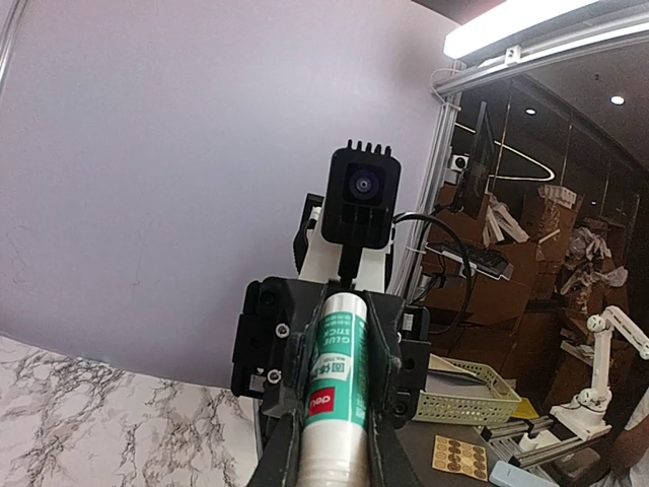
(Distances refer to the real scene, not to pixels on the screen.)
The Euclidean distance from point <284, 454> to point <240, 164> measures 62.5 centimeters.
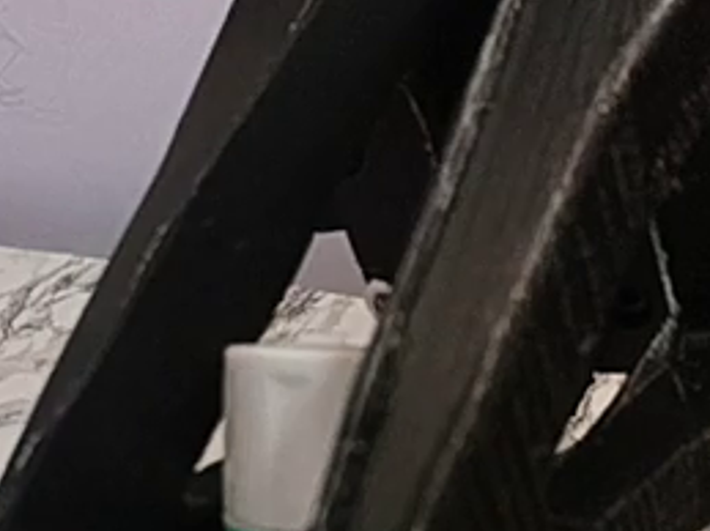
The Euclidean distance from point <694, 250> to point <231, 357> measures 4.7 centimeters.
